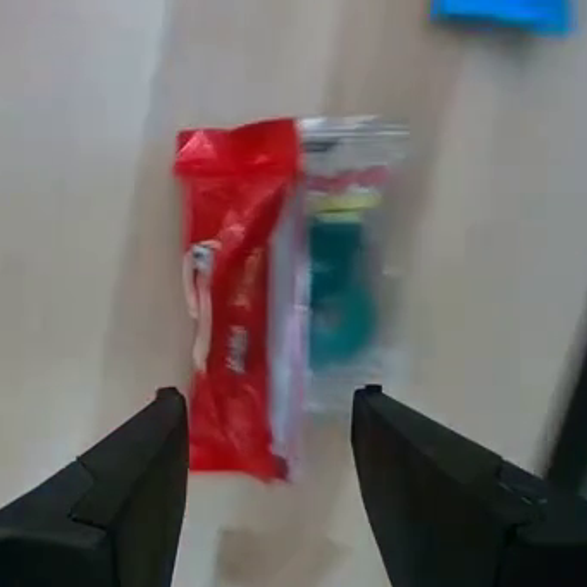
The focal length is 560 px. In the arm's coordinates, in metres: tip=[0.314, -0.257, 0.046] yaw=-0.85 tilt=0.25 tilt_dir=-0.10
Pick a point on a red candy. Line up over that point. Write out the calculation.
Red candy: at (238, 295)
Going straight down, the gripper lands at: (245, 376)
Offset right in the image: about -0.001 m
Offset up in the image: about 0.020 m
Image right, in the arm's axes = (cos(yaw), sin(yaw)) = (cos(-0.85), sin(-0.85)) = (0.660, -0.751)
Image up, in the arm's axes = (-sin(yaw), cos(yaw)) = (0.751, 0.660)
Move = offset right * image right + offset up * image up = -0.001 * (0.660, -0.751) + 0.020 * (0.751, 0.660) = (0.014, 0.014) m
Target = tip + move = (0.314, -0.257) + (0.014, 0.014) = (0.328, -0.243) m
Length of the move = sqrt(0.014^2 + 0.014^2) = 0.01980 m
Lined up already (within 0.02 m)? 0.01980 < 0.02, so yes
